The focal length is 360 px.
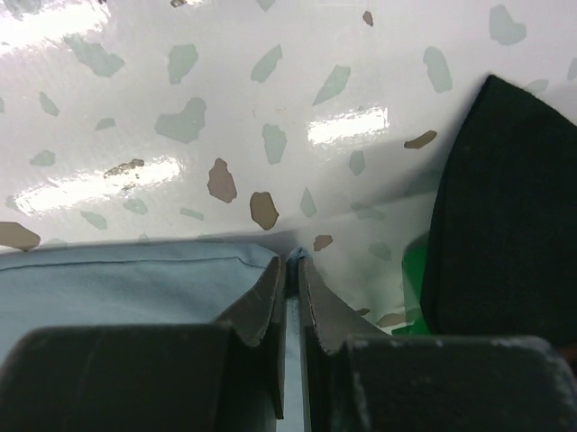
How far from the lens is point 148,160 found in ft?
0.477

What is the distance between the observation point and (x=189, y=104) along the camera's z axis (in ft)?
0.444

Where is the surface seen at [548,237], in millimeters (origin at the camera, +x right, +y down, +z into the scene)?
(86, 5, 120)

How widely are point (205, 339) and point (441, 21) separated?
141 mm

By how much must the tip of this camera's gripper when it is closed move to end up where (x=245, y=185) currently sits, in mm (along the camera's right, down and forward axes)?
(-21, -34, 7)

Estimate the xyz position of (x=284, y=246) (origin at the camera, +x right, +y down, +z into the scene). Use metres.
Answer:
(-0.006, 0.012, 0.176)

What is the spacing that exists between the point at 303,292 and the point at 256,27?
92mm

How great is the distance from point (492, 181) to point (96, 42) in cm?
15.3

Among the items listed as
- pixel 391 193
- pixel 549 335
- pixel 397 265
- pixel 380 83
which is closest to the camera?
pixel 549 335

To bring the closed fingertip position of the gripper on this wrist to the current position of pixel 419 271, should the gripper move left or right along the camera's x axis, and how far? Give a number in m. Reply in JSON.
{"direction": "right", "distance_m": 0.062}

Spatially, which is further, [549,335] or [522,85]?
[522,85]

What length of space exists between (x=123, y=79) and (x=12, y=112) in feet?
0.145

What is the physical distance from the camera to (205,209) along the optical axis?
0.160 meters

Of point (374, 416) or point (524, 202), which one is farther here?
point (524, 202)

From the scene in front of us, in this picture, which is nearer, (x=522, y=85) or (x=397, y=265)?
(x=522, y=85)

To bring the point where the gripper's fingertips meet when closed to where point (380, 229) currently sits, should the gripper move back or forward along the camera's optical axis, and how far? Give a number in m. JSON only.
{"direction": "forward", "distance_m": 0.027}

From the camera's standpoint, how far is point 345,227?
0.570 feet

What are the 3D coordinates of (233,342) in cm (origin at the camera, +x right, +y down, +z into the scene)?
(-0.7, 1.3, 3.9)

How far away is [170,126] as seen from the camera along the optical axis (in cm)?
13.9

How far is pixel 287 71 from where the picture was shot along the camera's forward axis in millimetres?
132

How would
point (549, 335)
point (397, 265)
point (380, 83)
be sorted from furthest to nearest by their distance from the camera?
point (397, 265), point (380, 83), point (549, 335)

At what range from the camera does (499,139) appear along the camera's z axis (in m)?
0.142

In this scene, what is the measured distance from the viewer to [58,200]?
15.1 cm

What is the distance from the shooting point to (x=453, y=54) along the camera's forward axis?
0.135 meters

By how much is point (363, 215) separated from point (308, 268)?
0.057m

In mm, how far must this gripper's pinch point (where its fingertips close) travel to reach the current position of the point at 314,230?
29

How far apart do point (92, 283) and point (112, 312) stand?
2.0 cm
